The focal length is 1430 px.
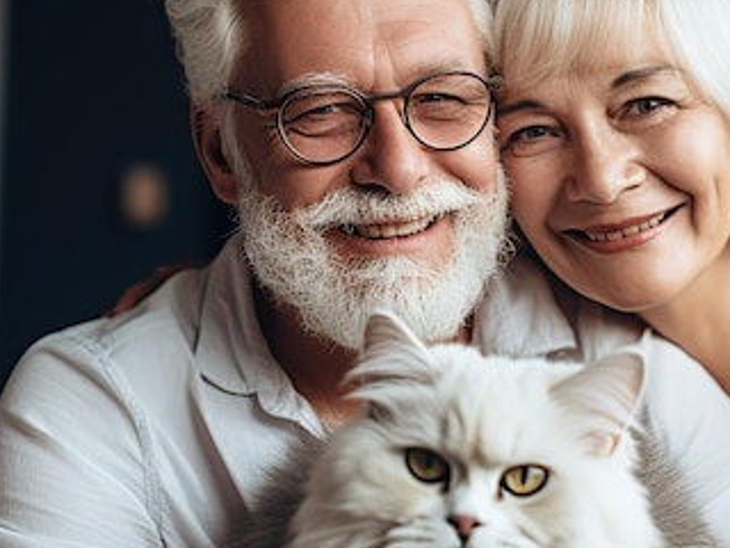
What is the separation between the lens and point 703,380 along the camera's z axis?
1.52 metres

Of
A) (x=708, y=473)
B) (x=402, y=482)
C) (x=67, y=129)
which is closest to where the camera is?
(x=402, y=482)

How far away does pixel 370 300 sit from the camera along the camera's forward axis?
1.40 metres

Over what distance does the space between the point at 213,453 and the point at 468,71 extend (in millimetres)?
474

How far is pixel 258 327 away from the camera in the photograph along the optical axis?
5.22ft

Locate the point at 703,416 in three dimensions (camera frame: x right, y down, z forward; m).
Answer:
(0.35, 0.15, 1.46)

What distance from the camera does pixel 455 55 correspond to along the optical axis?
1.44 m

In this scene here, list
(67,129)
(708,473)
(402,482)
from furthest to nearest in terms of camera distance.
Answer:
(67,129), (708,473), (402,482)

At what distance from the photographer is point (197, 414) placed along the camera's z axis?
4.97 ft

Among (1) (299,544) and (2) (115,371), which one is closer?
(1) (299,544)

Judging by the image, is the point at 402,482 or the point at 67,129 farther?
the point at 67,129

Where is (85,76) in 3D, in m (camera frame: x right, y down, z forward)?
(-1.01, -0.71, 5.22)

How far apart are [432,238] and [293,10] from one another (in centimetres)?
28

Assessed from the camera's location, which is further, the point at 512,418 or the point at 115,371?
the point at 115,371

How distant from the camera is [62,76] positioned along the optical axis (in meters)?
5.24

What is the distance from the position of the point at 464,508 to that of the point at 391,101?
0.47 meters

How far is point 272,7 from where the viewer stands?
1486 millimetres

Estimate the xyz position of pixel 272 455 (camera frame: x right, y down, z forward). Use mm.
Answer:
(-91, 180, 1421)

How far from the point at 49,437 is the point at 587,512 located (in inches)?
23.0

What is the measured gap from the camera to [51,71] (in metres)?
5.25

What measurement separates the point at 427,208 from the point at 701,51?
0.35 m

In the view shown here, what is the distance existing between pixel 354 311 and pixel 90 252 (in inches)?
158

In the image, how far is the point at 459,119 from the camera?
145 centimetres
